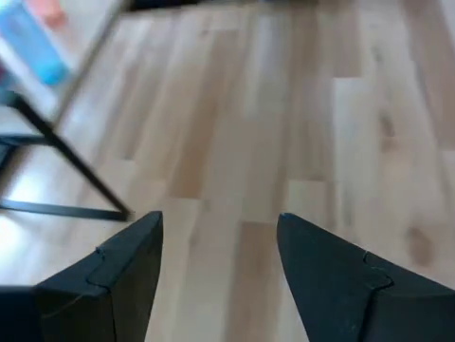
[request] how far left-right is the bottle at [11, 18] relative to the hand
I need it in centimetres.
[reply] Roughly 13.0 cm to the left.
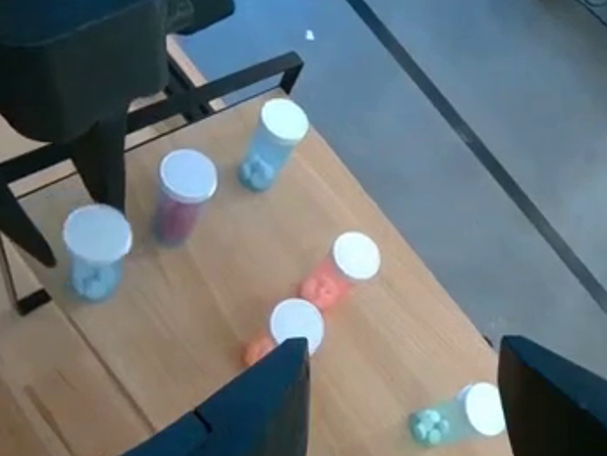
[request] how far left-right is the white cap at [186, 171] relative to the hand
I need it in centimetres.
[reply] Roughly 9.4 cm to the left.
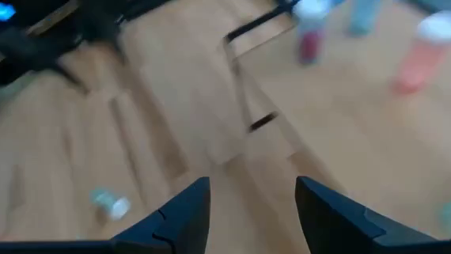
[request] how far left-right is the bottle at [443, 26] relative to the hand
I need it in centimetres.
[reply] Roughly 14.1 cm to the right.
